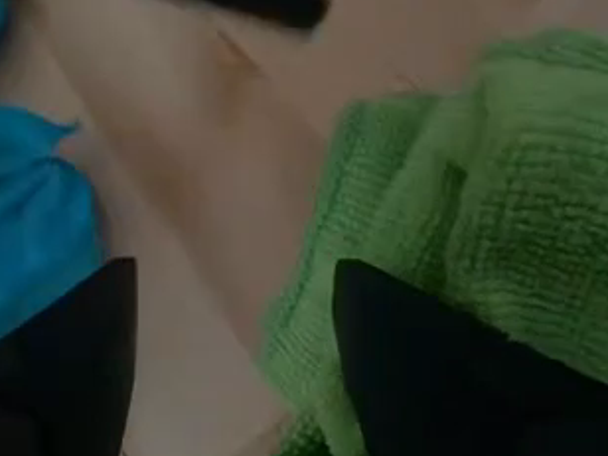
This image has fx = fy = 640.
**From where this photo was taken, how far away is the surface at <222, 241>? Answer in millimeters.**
approx. 174 millimeters

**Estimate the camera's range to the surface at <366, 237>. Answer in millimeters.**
approx. 134 millimeters

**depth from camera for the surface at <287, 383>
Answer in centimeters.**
approx. 14.7 centimeters

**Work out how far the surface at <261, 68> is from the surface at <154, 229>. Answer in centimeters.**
approx. 5.6 centimeters

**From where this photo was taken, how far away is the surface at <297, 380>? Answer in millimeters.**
approx. 145 millimeters

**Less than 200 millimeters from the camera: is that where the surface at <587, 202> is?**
yes

